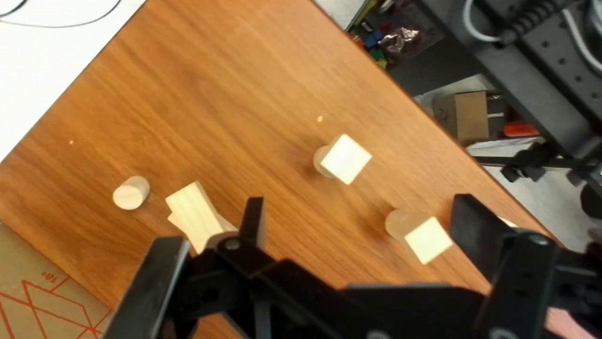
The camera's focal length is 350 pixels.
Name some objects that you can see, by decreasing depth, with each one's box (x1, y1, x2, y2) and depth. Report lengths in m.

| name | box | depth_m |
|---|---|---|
| cardboard box | [433, 91, 539, 149] | 1.023 |
| white paper sheet | [0, 0, 145, 161] | 0.313 |
| wooden cylinder | [385, 209, 431, 241] | 0.309 |
| wooden cylinder | [313, 145, 336, 178] | 0.304 |
| cardboard box | [0, 224, 111, 339] | 0.303 |
| wooden cylinder | [113, 176, 150, 210] | 0.298 |

